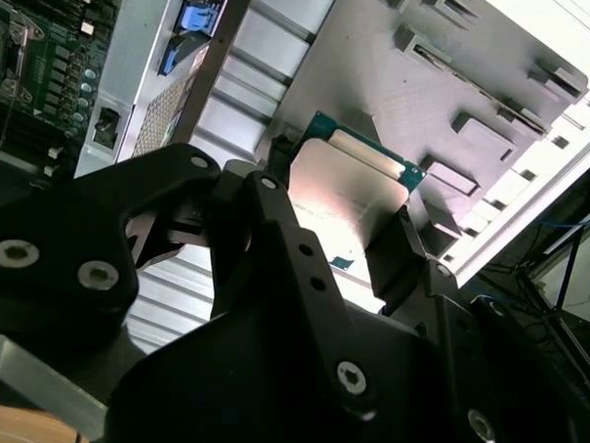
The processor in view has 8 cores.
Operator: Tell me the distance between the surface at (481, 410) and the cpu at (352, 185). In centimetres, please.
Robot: 8.8 centimetres
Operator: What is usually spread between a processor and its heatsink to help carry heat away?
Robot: Thermal paste
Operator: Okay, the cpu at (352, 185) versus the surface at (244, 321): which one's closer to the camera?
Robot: the surface at (244, 321)
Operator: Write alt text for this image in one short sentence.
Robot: A black gripper holds a silver-topped chip above the inside of a metal case.
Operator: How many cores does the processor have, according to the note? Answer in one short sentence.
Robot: The processor has 8 cores.
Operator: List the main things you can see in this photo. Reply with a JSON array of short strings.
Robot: ["black robot gripper", "processor with a metal lid", "grey plastic panel", "ridged metal surface", "green circuit board"]
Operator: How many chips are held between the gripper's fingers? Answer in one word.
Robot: One
